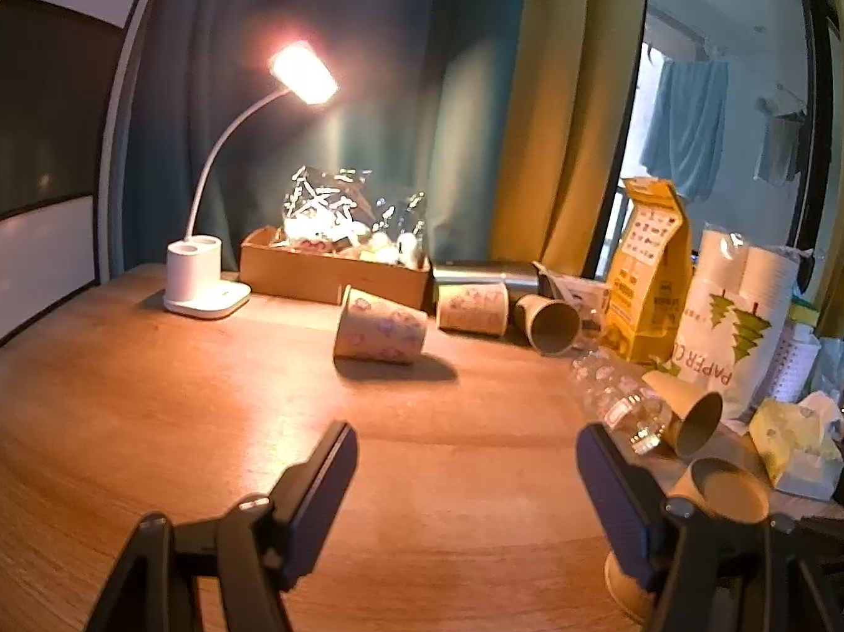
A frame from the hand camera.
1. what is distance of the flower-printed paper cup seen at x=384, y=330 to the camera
Roughly 347mm.
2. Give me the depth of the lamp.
It's roughly 370mm from the lens.
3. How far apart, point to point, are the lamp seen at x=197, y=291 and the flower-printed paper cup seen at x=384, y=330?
Estimated: 244mm.
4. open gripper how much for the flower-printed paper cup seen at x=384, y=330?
Around 58mm across.
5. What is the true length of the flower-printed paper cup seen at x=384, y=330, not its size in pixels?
About 82mm, I think.
